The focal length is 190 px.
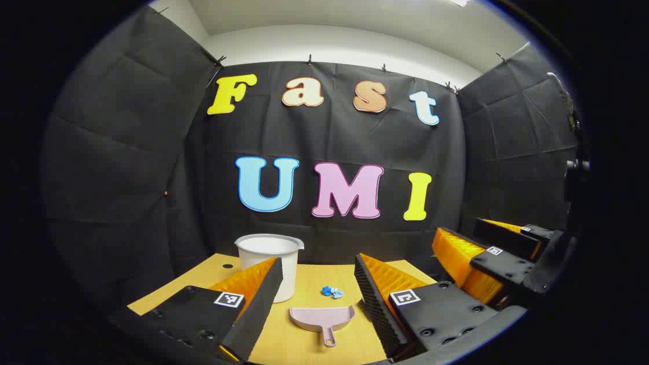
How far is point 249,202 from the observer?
905 millimetres

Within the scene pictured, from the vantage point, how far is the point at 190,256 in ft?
2.591

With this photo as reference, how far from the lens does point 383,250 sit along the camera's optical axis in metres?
0.927

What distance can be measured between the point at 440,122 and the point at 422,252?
950 mm

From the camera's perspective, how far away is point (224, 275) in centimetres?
62.8

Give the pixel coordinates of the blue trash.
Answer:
(334, 291)

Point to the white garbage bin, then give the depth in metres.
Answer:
(288, 275), 0.503 metres

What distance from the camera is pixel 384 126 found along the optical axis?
98.6cm

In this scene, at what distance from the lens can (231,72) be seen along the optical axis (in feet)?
3.152

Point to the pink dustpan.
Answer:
(321, 319)

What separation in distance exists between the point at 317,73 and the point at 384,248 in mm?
1260

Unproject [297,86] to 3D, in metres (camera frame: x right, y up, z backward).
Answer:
(-0.160, 0.663, -0.981)

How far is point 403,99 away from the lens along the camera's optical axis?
1.002m

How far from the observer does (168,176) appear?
0.763 m

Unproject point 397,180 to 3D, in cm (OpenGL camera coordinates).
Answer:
(40.1, 1.2, -95.8)

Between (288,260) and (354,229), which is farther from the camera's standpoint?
(354,229)

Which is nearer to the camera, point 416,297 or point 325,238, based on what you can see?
point 416,297

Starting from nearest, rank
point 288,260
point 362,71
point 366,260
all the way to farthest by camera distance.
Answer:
point 366,260, point 288,260, point 362,71

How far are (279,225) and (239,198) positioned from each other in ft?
0.884

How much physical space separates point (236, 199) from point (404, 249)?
0.993m
